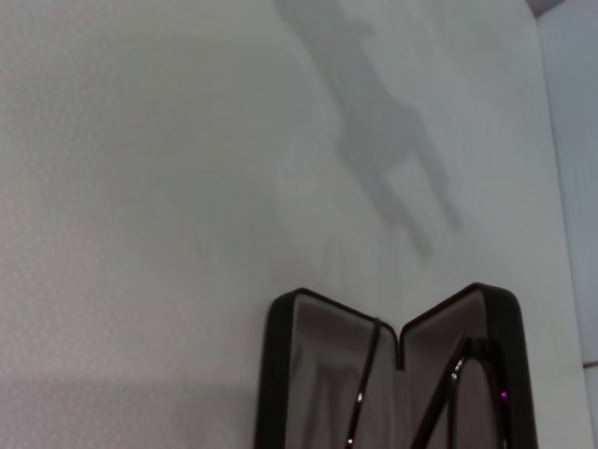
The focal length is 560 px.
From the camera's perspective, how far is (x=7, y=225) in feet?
0.466

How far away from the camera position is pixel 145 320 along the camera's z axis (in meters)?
0.162

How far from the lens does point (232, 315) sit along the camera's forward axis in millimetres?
183

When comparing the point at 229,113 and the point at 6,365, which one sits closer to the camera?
the point at 6,365

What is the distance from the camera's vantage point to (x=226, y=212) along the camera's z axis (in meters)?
0.192

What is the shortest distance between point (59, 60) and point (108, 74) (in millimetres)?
15

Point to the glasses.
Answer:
(369, 373)

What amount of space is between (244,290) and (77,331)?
0.187 ft

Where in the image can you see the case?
(279,366)

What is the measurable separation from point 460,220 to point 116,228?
0.201 m

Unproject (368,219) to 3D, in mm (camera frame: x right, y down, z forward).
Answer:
(28, -3, 248)

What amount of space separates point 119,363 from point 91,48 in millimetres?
94

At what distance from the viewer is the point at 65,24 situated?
0.554 ft

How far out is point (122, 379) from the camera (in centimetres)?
15.3

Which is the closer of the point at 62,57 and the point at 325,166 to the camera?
the point at 62,57

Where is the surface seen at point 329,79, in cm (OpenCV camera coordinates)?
(1.1, -6.6, 25.6)

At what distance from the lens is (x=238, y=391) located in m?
0.178

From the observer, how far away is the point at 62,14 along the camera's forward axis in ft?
0.555

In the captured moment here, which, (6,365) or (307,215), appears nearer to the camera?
(6,365)
